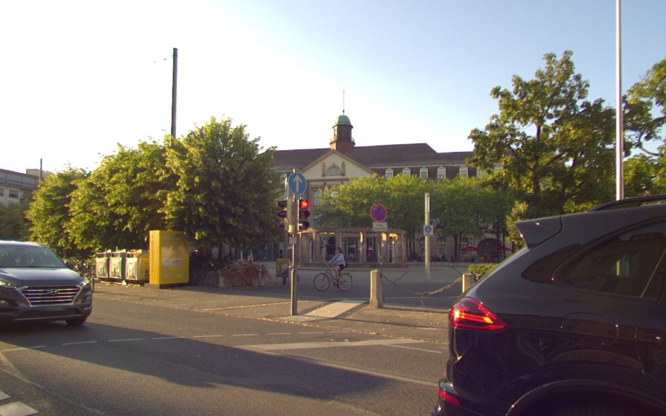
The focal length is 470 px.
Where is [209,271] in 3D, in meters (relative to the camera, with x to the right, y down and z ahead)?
(-5.58, 2.77, 20.75)

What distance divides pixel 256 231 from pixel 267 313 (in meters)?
6.90

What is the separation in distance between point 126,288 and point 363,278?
1491 cm

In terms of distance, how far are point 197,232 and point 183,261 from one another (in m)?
1.59

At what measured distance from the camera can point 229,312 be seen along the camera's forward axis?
42.7 ft

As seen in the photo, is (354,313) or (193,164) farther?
(193,164)

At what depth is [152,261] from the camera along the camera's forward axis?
779 inches

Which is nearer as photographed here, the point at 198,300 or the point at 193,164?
the point at 198,300

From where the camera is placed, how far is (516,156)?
53.1 ft

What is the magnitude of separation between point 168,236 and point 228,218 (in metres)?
2.88

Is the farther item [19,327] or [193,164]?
[193,164]

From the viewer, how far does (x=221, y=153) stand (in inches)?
819

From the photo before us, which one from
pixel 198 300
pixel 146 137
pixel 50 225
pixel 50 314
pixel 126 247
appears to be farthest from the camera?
pixel 50 225

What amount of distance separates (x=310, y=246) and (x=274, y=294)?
30457 mm

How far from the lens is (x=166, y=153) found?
22.3 m

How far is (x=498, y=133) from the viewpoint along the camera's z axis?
15943 millimetres

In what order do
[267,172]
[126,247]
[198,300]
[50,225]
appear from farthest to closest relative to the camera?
[50,225], [126,247], [267,172], [198,300]

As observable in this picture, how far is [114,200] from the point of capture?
894 inches

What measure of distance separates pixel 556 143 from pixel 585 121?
3.19 feet

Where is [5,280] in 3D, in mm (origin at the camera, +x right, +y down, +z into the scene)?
(-5841, 1244, 8059)

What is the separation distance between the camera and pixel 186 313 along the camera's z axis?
1268cm

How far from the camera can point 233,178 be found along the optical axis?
1956cm

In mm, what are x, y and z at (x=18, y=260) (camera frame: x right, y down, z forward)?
(-6892, 1111, 9928)
